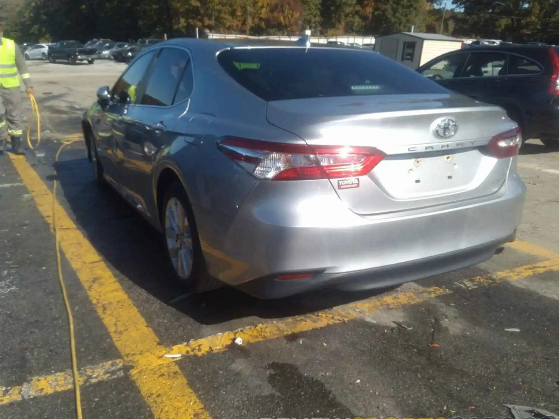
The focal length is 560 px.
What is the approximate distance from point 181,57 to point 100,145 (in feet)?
6.31

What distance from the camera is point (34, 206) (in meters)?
5.64

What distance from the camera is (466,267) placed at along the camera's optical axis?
3.30 meters

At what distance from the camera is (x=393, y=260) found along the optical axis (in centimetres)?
293

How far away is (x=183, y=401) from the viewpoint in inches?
105

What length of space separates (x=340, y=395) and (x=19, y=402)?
1.53m

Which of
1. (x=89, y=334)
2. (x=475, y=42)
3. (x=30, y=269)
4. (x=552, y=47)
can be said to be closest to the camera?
(x=89, y=334)

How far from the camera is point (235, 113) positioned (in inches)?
121

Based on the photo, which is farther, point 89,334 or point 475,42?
point 475,42

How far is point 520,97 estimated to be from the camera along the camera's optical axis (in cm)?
841

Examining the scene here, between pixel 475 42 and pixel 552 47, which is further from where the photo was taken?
pixel 475 42

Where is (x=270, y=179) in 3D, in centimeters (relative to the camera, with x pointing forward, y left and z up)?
(273, 4, 14)

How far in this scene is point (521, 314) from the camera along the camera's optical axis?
3.57m

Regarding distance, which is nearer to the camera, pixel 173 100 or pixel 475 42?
pixel 173 100

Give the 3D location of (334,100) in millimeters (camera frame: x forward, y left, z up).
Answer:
(3083, -299, 594)

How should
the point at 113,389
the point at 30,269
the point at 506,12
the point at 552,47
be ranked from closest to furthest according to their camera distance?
the point at 113,389
the point at 30,269
the point at 552,47
the point at 506,12

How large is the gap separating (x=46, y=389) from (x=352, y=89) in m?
2.35

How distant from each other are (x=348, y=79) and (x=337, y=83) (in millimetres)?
137

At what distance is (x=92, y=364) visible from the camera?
294 centimetres

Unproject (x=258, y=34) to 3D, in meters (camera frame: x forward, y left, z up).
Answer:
(54.07, 2.05, 16.84)

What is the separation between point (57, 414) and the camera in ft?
8.38

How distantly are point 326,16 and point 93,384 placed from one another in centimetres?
6664

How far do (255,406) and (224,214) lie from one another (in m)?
0.97
